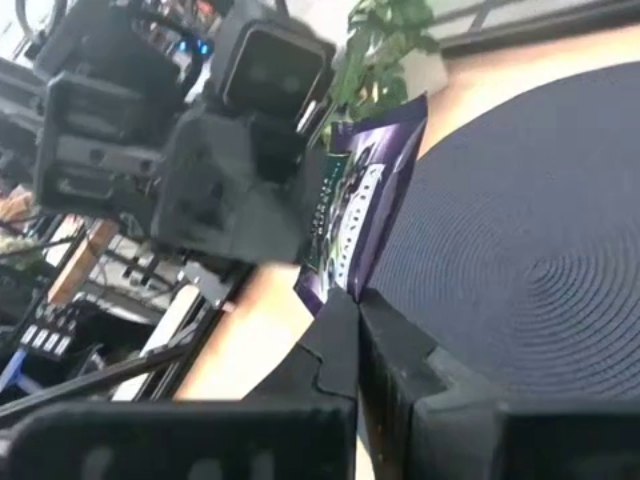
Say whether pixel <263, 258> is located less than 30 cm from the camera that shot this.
Yes.

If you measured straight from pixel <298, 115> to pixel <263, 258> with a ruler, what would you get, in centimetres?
8.3 cm.

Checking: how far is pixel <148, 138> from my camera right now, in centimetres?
20.2 cm.

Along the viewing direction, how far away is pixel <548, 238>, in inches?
12.9 in.

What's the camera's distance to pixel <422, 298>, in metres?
0.383 m.

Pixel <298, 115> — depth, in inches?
8.7 in.

